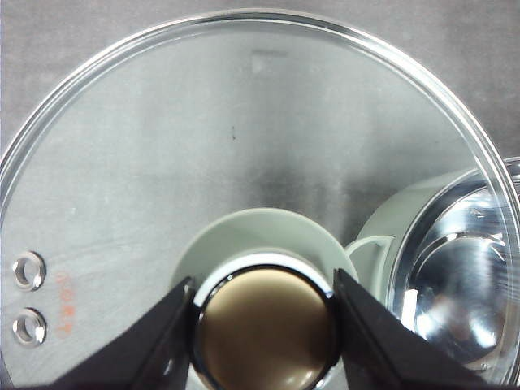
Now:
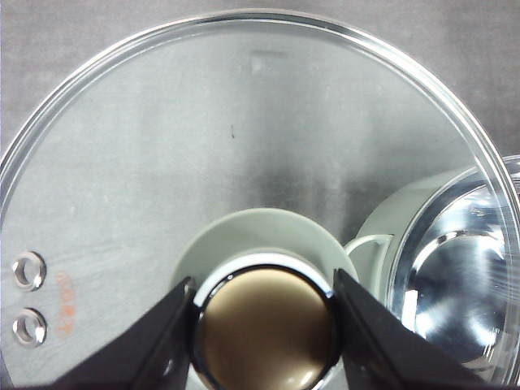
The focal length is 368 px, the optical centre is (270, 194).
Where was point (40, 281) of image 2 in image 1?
[40, 281]
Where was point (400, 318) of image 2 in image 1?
[400, 318]
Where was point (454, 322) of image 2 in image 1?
[455, 323]
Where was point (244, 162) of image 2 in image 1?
[244, 163]
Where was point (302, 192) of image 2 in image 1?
[303, 193]
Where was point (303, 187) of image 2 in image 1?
[304, 188]
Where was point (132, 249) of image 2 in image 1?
[132, 250]
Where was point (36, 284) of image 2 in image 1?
[36, 284]
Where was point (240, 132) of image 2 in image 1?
[240, 133]
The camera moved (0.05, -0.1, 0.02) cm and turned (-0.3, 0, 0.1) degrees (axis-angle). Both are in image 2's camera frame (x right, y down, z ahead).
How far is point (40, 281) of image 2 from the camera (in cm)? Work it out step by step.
Match in image 1: (40, 281)
Lens distortion: small
Corrected for the turn = (40, 281) rotated by (0.3, 0, -0.1) degrees = (40, 279)
Parallax in y = 279 - 281 = -2 px, too small to triangulate
Estimated depth: about 38.6 cm
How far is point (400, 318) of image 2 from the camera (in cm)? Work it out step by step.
Match in image 1: (400, 318)
Lens distortion: small
Corrected for the turn = (400, 318) rotated by (0.3, 0, -0.1) degrees = (400, 316)
Parallax in y = 316 - 318 = -2 px, too small to triangulate
Estimated depth: about 26.1 cm
